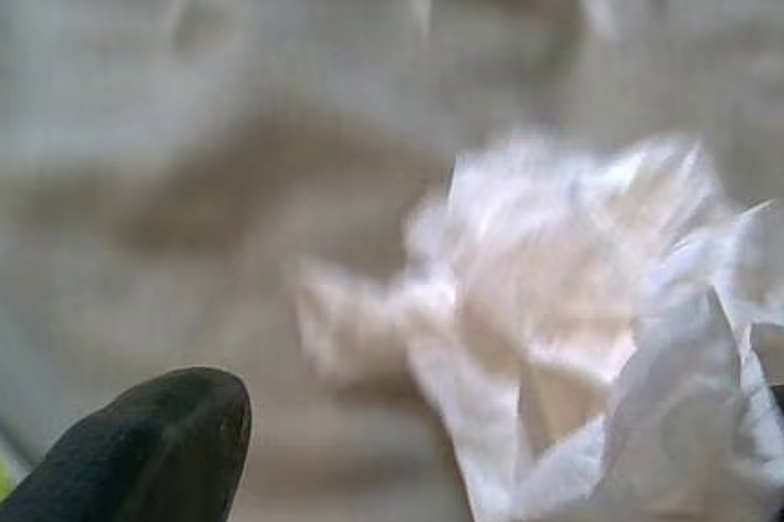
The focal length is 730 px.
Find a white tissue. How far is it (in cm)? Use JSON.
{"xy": [593, 318], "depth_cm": 10.3}
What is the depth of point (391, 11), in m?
0.177
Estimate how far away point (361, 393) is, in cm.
14.0
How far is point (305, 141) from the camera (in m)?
0.158
